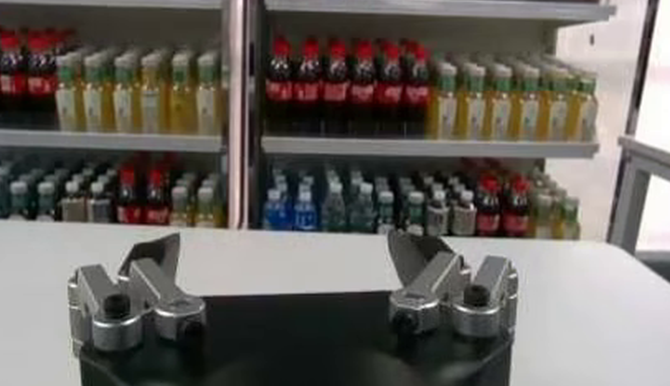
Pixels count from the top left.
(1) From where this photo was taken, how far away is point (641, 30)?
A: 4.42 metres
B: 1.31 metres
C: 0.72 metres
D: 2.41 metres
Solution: B: 1.31 metres
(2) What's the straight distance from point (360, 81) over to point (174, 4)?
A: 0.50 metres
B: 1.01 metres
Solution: A: 0.50 metres
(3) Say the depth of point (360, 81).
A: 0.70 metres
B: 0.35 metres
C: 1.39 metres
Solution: C: 1.39 metres
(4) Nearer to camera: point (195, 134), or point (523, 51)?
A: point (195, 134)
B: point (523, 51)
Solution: A: point (195, 134)
